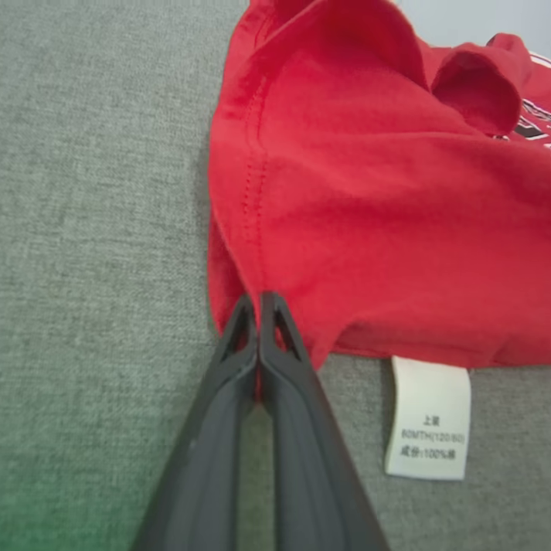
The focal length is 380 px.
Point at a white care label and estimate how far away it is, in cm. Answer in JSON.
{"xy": [430, 430], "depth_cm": 10.3}
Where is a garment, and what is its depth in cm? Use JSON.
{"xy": [485, 211], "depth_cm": 14.0}
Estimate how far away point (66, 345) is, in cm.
8.8
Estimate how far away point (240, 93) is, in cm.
14.4
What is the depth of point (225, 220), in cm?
11.2
